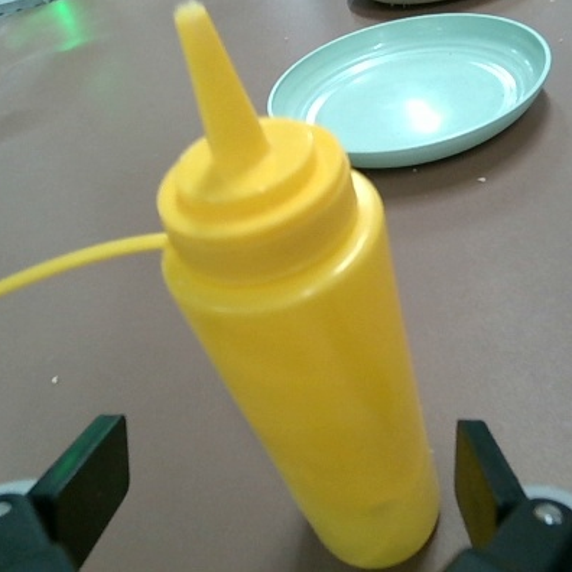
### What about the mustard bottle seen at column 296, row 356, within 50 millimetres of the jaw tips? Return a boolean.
false

